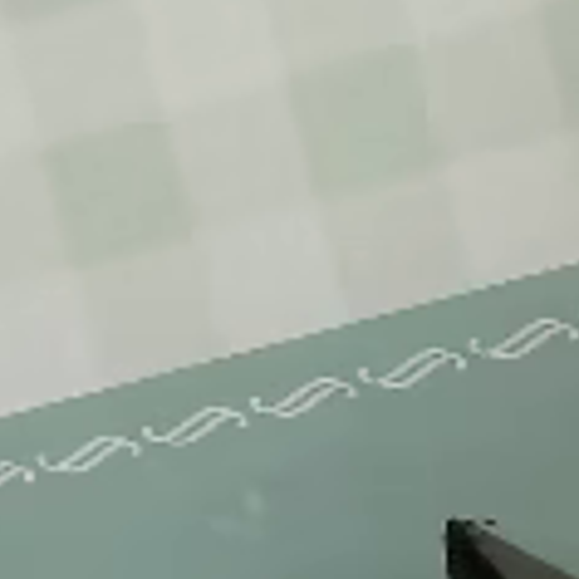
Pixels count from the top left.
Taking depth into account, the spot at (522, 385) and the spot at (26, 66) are 18 cm apart.
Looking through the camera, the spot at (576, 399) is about 36 cm away.
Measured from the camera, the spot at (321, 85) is 36 cm away.
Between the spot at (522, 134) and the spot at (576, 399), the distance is 8 cm.
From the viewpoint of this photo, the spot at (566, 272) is 36 cm away.
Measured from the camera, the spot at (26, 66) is 37 cm away.
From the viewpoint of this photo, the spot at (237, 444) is 36 cm away.
